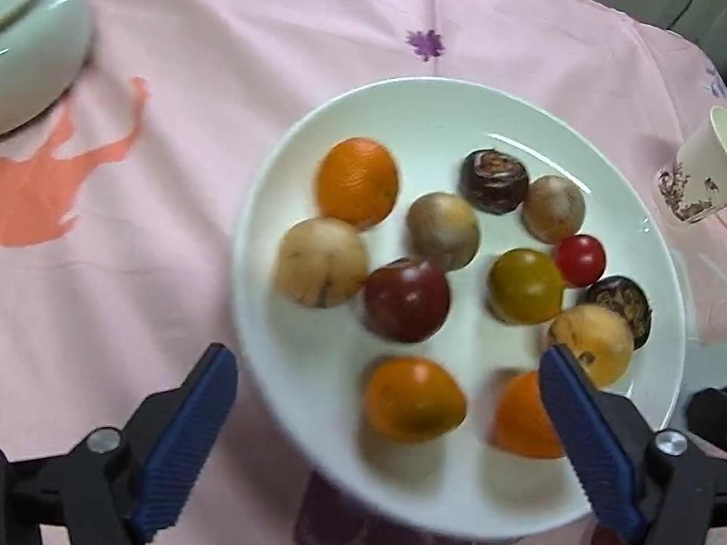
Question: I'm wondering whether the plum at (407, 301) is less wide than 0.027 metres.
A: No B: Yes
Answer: A

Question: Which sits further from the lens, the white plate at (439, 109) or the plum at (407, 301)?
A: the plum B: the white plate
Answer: B

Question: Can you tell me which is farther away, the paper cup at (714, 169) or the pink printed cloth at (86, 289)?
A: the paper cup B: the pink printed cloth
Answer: A

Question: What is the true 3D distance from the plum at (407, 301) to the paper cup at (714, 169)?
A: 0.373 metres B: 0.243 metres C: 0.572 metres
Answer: B

